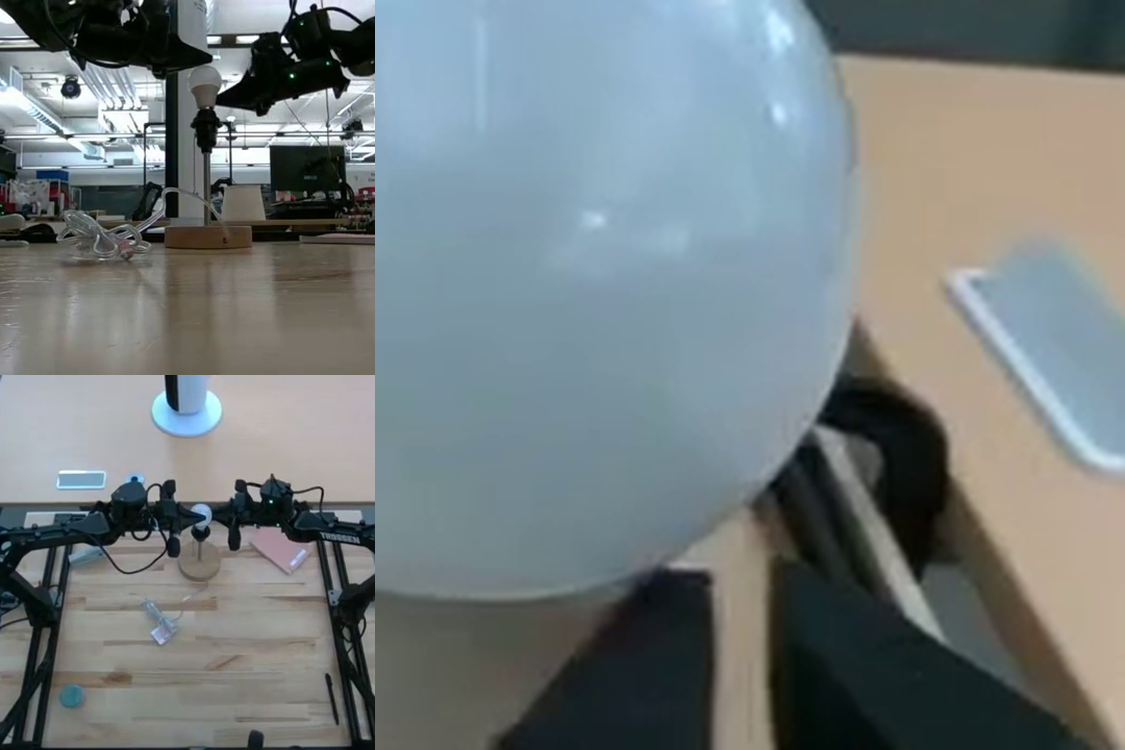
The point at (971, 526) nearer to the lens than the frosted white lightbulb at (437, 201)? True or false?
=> False.
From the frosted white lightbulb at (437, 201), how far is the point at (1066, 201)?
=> 0.817 meters.
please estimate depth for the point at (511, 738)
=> 0.074 meters.
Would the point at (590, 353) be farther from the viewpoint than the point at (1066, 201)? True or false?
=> False.
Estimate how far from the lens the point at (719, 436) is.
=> 0.096 meters.
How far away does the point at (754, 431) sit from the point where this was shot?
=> 0.099 meters.
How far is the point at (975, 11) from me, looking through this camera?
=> 3.583 meters.
